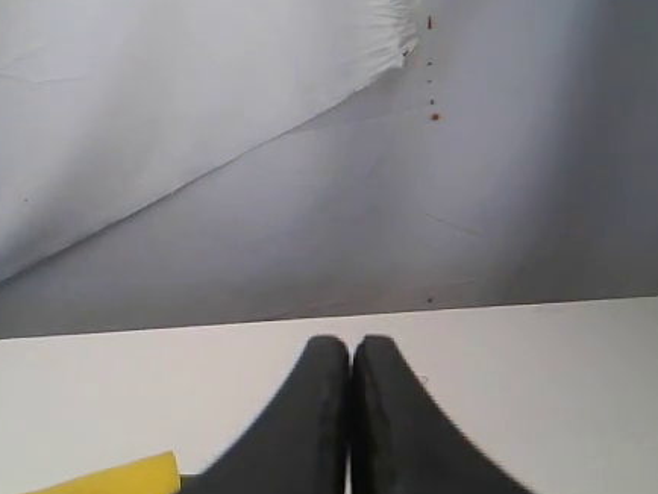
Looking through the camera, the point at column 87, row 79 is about 785 mm away.
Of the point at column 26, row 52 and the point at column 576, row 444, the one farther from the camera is the point at column 26, row 52.
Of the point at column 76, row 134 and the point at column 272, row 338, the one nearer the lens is the point at column 272, row 338.
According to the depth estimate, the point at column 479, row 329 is 681 mm from the camera.
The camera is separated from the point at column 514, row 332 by 670 mm.
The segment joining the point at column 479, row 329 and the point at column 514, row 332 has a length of 31 mm.
